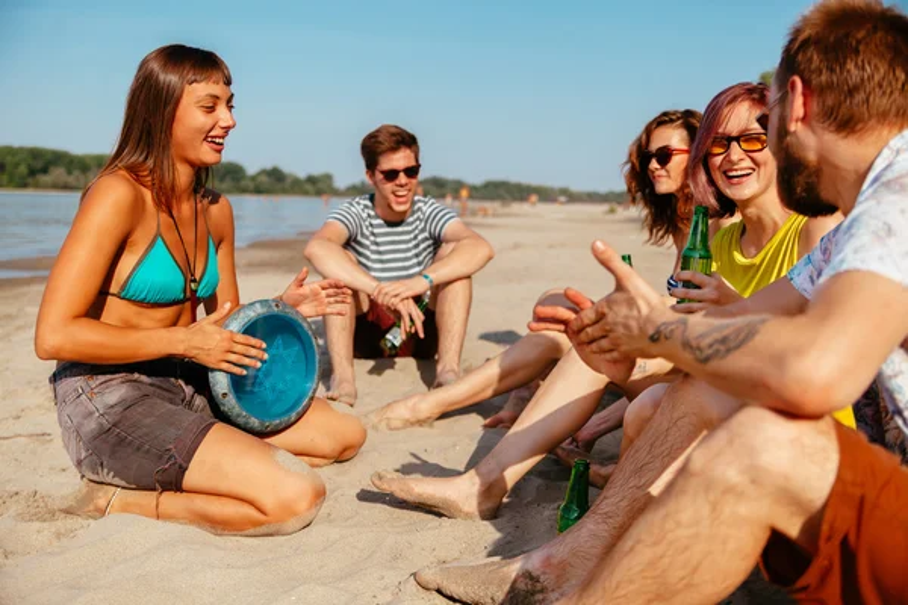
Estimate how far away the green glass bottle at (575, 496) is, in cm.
306.2
